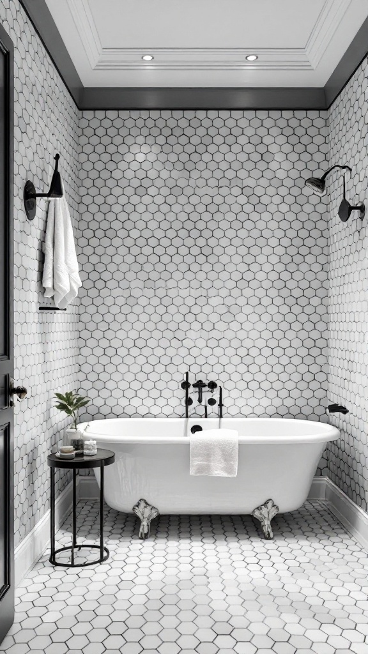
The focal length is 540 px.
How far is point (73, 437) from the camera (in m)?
3.02
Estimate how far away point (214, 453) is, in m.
3.13
